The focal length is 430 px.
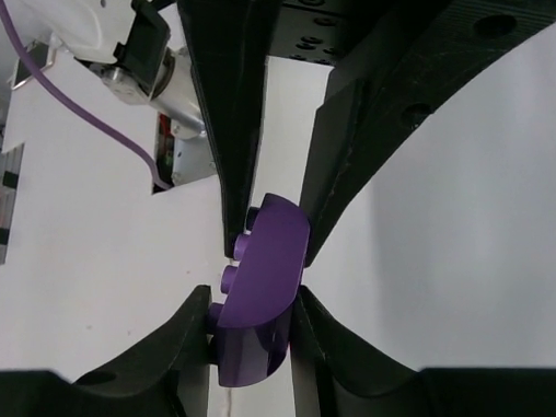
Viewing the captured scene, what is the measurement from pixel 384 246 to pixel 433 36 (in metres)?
0.285

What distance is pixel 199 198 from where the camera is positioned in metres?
0.494

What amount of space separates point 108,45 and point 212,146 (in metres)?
0.301

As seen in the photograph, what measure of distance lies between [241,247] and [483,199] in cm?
25.2

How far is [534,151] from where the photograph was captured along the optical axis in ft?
1.059

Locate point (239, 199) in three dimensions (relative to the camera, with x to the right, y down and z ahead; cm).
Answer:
(-1.3, -0.3, 14.3)

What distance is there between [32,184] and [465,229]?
2.326ft

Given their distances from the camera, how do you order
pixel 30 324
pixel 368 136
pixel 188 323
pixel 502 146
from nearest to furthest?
pixel 188 323, pixel 368 136, pixel 502 146, pixel 30 324

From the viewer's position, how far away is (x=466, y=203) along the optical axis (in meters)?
0.338

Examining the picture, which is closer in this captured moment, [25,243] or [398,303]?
[398,303]

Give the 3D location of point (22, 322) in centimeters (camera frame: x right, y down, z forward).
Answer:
(-39.8, 17.7, 64.0)

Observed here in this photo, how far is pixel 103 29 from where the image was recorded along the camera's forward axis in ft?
1.193

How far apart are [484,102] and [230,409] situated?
0.350 m

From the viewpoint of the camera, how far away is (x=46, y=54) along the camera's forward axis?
83.8 centimetres

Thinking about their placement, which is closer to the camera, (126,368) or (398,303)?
(126,368)

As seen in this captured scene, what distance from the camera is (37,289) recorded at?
0.639 metres

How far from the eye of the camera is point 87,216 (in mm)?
616

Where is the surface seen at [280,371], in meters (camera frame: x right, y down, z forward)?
(0.002, 0.148, 0.382)

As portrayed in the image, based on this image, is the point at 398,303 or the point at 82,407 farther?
the point at 398,303

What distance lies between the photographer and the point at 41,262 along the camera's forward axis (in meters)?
0.656

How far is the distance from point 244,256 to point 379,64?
0.067 m

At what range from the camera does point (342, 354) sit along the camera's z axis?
0.085 metres

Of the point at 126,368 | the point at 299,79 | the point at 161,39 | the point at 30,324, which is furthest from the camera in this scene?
the point at 30,324
